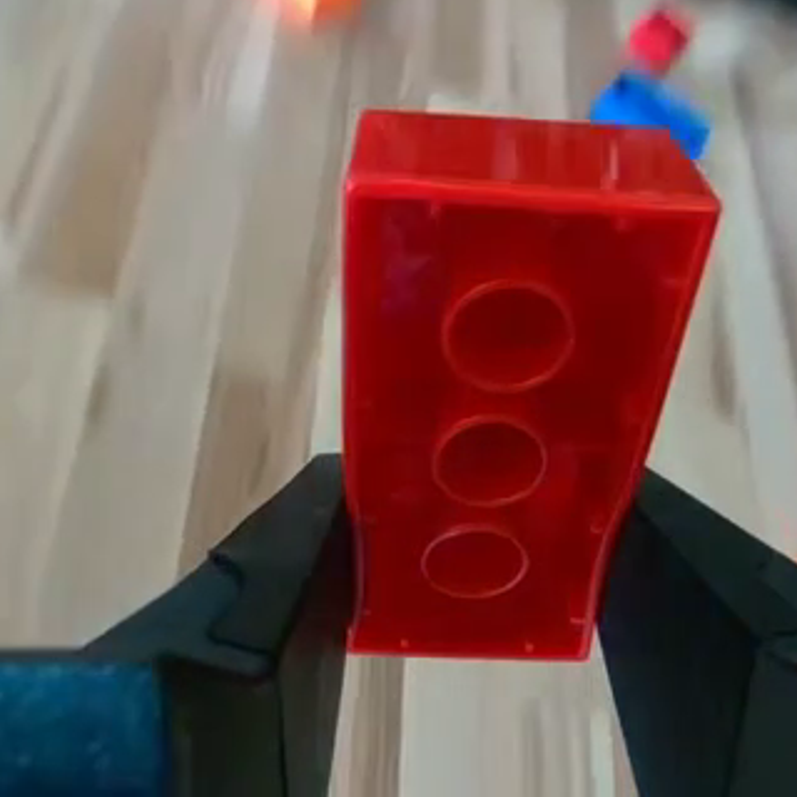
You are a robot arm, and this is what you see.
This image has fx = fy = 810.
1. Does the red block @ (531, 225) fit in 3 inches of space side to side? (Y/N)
Y
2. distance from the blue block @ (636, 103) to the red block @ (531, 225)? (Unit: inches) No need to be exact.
Straight line: 17 inches.
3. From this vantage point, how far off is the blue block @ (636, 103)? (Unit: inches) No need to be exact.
Around 18 inches.
